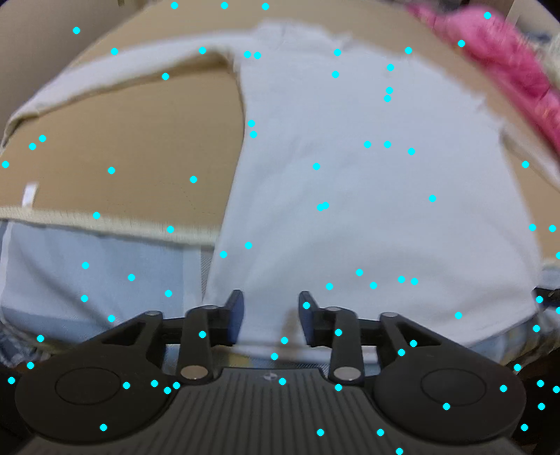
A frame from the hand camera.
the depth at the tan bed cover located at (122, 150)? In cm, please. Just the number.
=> 21.3
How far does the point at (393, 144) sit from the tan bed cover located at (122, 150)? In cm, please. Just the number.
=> 26.4
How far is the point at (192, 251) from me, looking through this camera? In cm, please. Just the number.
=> 17.7
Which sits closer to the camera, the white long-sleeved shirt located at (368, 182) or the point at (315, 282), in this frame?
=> point at (315, 282)
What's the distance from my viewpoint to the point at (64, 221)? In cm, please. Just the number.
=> 17.4
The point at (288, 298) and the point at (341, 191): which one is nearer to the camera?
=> point at (288, 298)
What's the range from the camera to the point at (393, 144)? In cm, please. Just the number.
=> 23.1
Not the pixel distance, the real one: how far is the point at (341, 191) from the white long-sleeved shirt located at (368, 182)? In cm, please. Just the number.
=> 2.9
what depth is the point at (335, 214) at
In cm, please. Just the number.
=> 19.1
